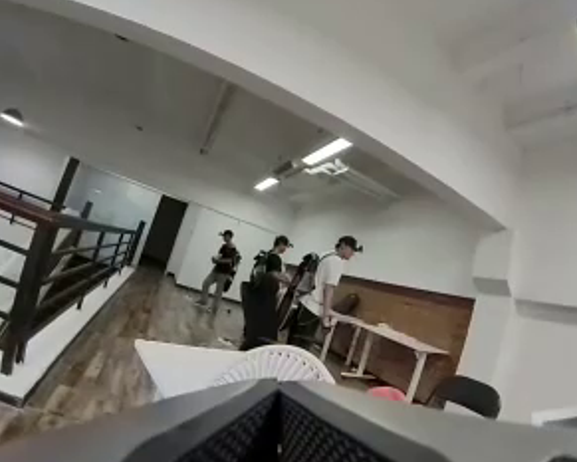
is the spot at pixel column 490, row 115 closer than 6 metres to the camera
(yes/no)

Yes

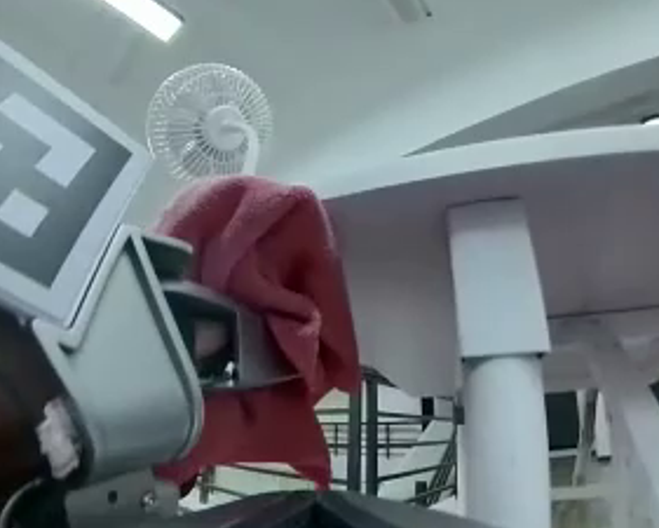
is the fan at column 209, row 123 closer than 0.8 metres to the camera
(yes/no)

Yes

